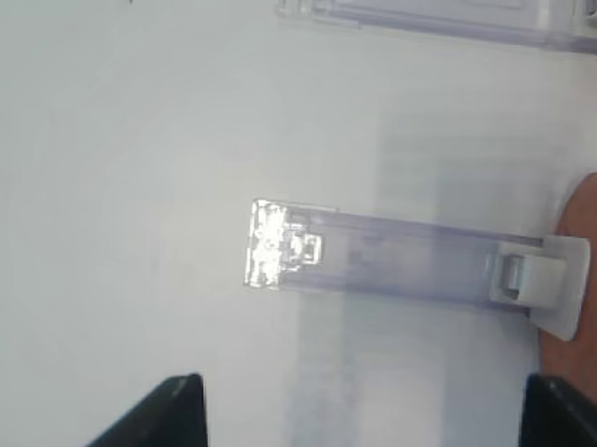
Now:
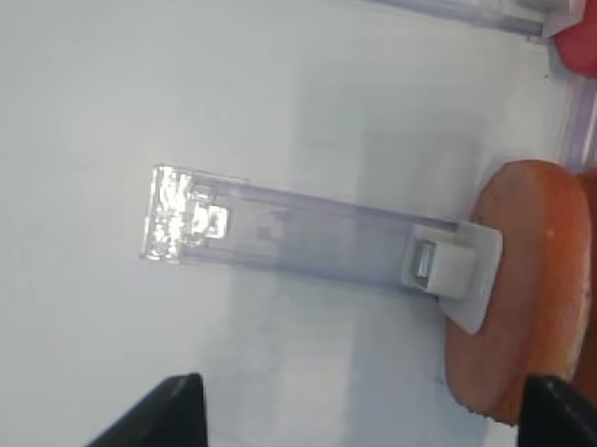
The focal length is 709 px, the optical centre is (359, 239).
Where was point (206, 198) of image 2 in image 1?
[301, 227]
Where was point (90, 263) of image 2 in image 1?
[199, 293]
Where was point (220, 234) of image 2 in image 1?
[315, 260]
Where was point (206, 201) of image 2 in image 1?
[301, 229]
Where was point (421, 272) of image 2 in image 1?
[511, 284]
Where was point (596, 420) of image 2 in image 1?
on the gripper
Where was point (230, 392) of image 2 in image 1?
[331, 412]
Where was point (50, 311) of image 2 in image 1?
[164, 339]
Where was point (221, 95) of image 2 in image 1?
[311, 131]
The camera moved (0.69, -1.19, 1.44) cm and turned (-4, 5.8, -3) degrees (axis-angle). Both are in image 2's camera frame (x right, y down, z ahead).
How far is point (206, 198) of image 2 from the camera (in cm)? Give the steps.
In image 1: (301, 227)
Lens distortion: small
With the camera's turn undone = (301, 227) rotated by (4, -5.8, 3) degrees = (230, 172)
Disparity in y = 172 - 198 = -26 px
Pixels from centre = 172 - 239 = -67 px
Depth = (focal length * move down - pixels from centre * move ahead) / disparity = (709 * (-1.19) - (-67) * 1.44) / (-26) = (-843.71 - (-96.48)) / (-26) = -747.23 / (-26) = 28.7 cm
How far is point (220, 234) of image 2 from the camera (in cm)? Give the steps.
In image 1: (315, 260)
Lens distortion: small
With the camera's turn undone = (315, 260) rotated by (4, -5.8, 3) degrees = (242, 206)
Disparity in y = 206 - 234 = -28 px
Pixels from centre = 206 - 239 = -33 px
Depth = (focal length * move down - pixels from centre * move ahead) / disparity = (709 * (-1.19) - (-33) * 1.44) / (-28) = (-843.71 - (-47.52)) / (-28) = -796.19 / (-28) = 28.4 cm
